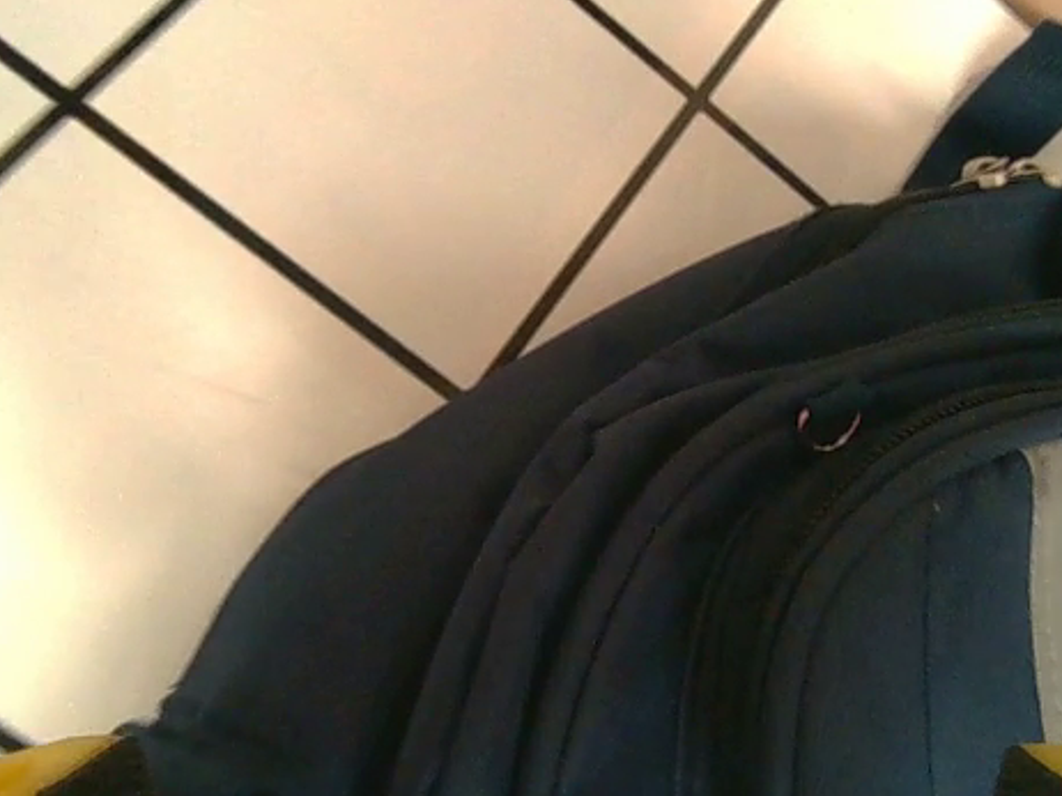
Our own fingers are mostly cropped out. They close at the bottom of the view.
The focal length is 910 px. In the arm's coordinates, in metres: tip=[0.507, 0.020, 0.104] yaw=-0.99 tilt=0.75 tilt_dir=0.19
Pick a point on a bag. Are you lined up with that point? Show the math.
Bag: at (626, 686)
Going straight down, the gripper lands at: (456, 744)
Offset right in the picture ~ 0.026 m
Offset up in the picture ~ 0.009 m
Picture right, in the arm's axes = (cos(yaw), sin(yaw)) = (cos(-0.99), sin(-0.99)) = (0.549, -0.836)
Picture up, in the arm's axes = (-sin(yaw), cos(yaw)) = (0.836, 0.549)
Move = offset right * picture right + offset up * picture up = 0.026 * (0.549, -0.836) + 0.009 * (0.836, 0.549) = (0.022, -0.017) m
Goal = tip + move = (0.507, 0.020) + (0.022, -0.017) = (0.529, 0.003) m
Length of the move = sqrt(0.022**2 + (-0.017)**2) = 0.028 m
Lined up (within 0.02 m)? 0.028 >= 0.02, so no
